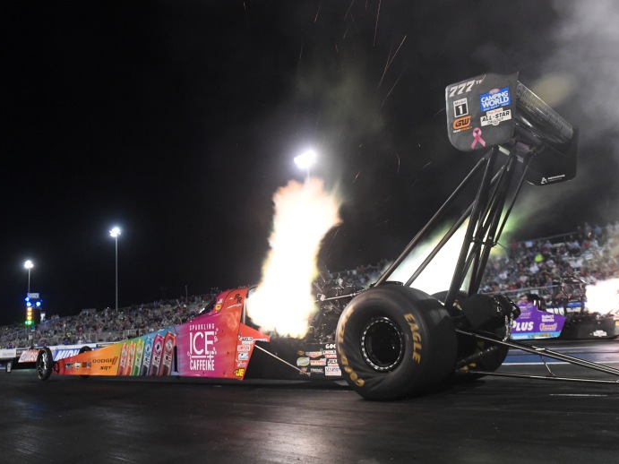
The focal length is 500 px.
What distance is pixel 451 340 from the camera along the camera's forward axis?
19.4ft

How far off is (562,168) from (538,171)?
12.5 inches

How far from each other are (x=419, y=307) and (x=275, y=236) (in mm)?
5125

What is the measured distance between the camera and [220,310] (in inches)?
364

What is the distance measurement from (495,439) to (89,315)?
44.3 m

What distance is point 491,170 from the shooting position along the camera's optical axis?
651 cm

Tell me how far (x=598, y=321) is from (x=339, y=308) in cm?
1211

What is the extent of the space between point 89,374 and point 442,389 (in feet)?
30.7

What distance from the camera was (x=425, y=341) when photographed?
558 centimetres

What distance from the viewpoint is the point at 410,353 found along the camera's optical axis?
5658 mm

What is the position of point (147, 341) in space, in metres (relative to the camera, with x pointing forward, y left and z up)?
(10.56, 3.48, -2.35)

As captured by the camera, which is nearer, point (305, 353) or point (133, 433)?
point (133, 433)

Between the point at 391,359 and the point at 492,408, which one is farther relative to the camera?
the point at 391,359

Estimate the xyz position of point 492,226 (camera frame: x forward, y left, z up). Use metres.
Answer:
(6.98, -2.55, 0.08)

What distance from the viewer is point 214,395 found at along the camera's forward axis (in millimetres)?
8028

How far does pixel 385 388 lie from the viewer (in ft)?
19.4

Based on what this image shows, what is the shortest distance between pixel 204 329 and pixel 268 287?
1514mm

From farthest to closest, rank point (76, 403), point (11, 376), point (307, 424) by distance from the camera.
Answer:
point (11, 376)
point (76, 403)
point (307, 424)

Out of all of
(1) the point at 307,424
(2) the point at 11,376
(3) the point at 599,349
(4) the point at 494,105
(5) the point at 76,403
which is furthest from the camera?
(2) the point at 11,376

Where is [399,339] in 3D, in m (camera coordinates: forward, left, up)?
(6.20, -1.11, -1.34)

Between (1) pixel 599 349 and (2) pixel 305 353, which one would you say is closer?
(2) pixel 305 353

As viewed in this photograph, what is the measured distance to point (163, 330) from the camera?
1025 centimetres

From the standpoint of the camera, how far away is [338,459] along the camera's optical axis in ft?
11.8
